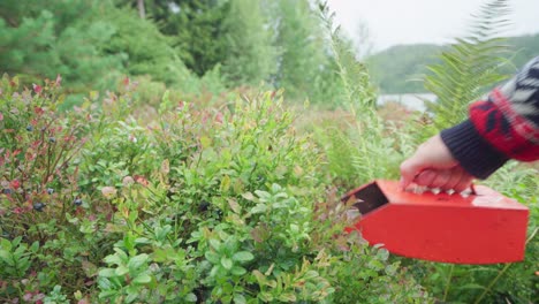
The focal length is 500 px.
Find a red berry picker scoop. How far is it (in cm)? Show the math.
Location: (441, 223)
Endpoints: (342, 198), (524, 235)
Size in the image = √((524 - 342)² + (235 - 198)²) = 186 px
Real size ≈ 22.0 cm
Depth = focal length × real size / size in the image = 500 × 22.0 / 186 = 59.1 cm
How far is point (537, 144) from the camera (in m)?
0.51
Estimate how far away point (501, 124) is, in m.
0.51
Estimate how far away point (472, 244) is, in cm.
58.5
